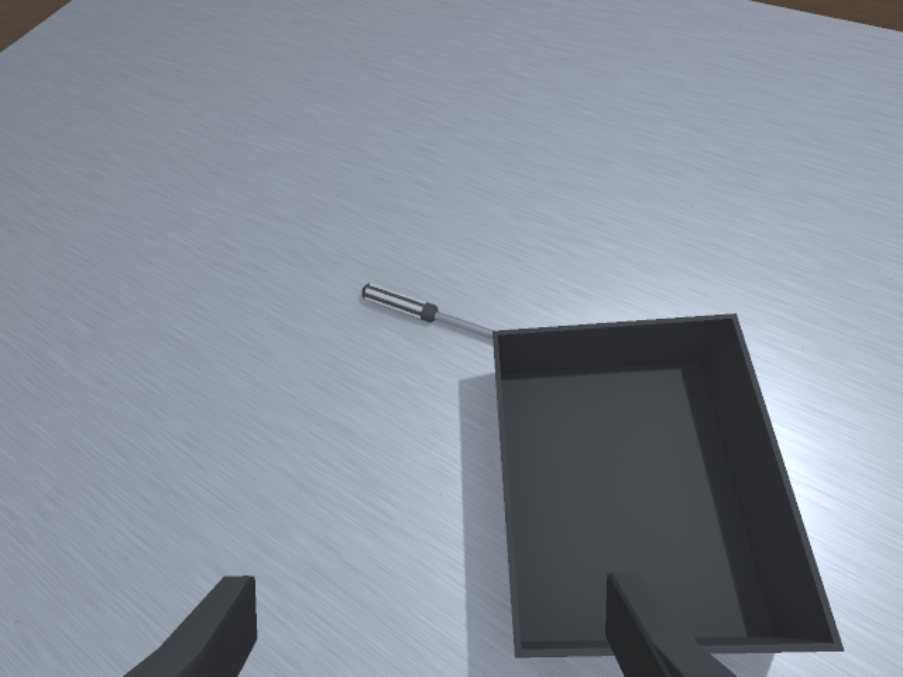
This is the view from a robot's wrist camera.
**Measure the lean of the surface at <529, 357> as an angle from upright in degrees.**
0

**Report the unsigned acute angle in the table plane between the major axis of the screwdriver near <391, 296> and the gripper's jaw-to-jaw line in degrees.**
25

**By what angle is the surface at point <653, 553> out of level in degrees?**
0

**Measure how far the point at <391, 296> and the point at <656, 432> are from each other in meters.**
0.21

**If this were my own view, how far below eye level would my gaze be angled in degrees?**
62

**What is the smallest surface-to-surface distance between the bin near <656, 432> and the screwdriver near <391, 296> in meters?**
0.02

